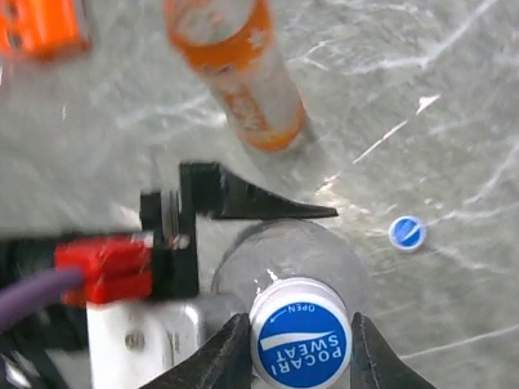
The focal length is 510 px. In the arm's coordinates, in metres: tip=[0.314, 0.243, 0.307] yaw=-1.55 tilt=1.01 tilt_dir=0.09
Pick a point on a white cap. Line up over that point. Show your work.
White cap: at (311, 320)
Where the gripper would land: (354, 329)
Offset right in the picture ≈ 0.005 m (measured in the arm's xy plane; from this camera angle, the point appears left of the landing spot)
Offset up in the picture ≈ 0.002 m
Picture right, in the arm's axes = (cos(yaw), sin(yaw)) = (cos(-1.55), sin(-1.55)) = (0.021, -1.000)
Picture up, in the arm's axes = (-sin(yaw), cos(yaw)) = (1.000, 0.021)
Move = offset right × picture right + offset up × picture up = 0.005 × (0.021, -1.000) + 0.002 × (1.000, 0.021) = (0.002, -0.005) m
Target = tip + move = (0.314, 0.243) + (0.002, -0.005) = (0.316, 0.238) m
Distance to move = √(0.002² + (-0.005)²) = 0.005 m
Lined up already (within 0.02 m)? 0.005 < 0.02, so yes
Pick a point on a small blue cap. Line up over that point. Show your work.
Small blue cap: at (407, 232)
Where the gripper would land: (354, 329)
Offset right in the picture ≈ 0.047 m
Offset up in the picture ≈ 0.082 m
Picture right, in the arm's axes = (cos(yaw), sin(yaw)) = (cos(-1.55), sin(-1.55)) = (0.021, -1.000)
Picture up, in the arm's axes = (-sin(yaw), cos(yaw)) = (1.000, 0.021)
Move = offset right × picture right + offset up × picture up = 0.047 × (0.021, -1.000) + 0.082 × (1.000, 0.021) = (0.083, -0.045) m
Target = tip + move = (0.314, 0.243) + (0.083, -0.045) = (0.397, 0.198) m
Distance to move = √(0.083² + (-0.045)²) = 0.094 m
Lined up already (within 0.02 m)? 0.094 ≥ 0.02, so no
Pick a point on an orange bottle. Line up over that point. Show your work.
Orange bottle: at (215, 9)
Where the gripper would land: (354, 329)
Offset right in the picture ≈ -0.064 m
Offset up in the picture ≈ 0.174 m
Picture right, in the arm's axes = (cos(yaw), sin(yaw)) = (cos(-1.55), sin(-1.55)) = (0.021, -1.000)
Picture up, in the arm's axes = (-sin(yaw), cos(yaw)) = (1.000, 0.021)
Move = offset right × picture right + offset up × picture up = -0.064 × (0.021, -1.000) + 0.174 × (1.000, 0.021) = (0.173, 0.068) m
Target = tip + move = (0.314, 0.243) + (0.173, 0.068) = (0.487, 0.311) m
Distance to move = √(0.173² + 0.068²) = 0.186 m
Lined up already (within 0.02 m)? 0.186 ≥ 0.02, so no
